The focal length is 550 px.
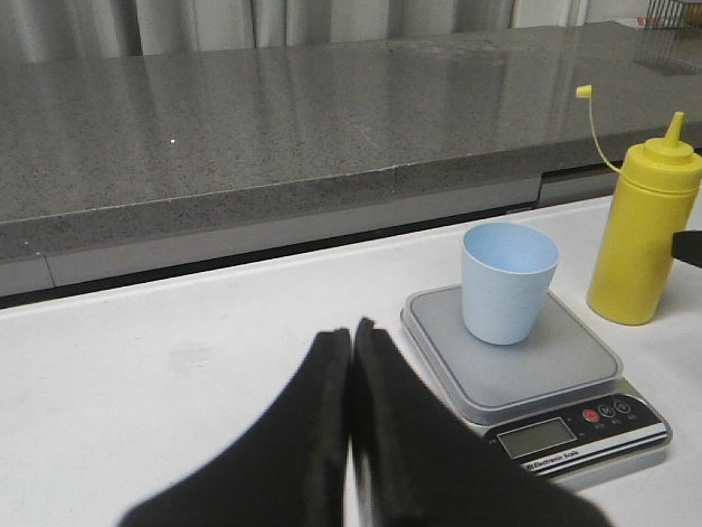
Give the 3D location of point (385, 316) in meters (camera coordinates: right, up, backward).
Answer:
(0.034, -0.052, -0.551)

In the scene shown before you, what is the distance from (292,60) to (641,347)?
0.775m

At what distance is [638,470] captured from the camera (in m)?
0.409

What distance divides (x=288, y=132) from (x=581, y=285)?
0.397 meters

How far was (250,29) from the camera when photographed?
108.3 cm

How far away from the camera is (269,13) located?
3.510 feet

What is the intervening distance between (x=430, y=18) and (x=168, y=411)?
3.511 ft

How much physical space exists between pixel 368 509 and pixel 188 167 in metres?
0.576

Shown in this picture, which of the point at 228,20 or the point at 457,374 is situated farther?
the point at 228,20

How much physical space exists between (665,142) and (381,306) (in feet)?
0.958

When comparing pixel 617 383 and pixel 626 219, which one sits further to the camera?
pixel 626 219

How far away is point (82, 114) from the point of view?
75.9 cm

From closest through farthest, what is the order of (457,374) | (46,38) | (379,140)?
(457,374) < (379,140) < (46,38)

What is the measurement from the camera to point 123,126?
71.8 centimetres

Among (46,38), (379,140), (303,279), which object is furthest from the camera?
(46,38)

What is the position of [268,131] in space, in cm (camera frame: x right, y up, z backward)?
(-10.7, 17.1, -70.6)

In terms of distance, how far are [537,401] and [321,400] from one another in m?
0.369

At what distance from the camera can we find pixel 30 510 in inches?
15.09

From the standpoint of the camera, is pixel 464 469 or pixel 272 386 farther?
pixel 272 386

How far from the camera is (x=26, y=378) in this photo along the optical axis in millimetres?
484

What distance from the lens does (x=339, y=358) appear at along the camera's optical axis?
10.8 centimetres

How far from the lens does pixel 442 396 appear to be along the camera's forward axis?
0.451 m

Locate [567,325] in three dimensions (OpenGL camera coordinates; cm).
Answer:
(18.8, -5.3, -48.2)
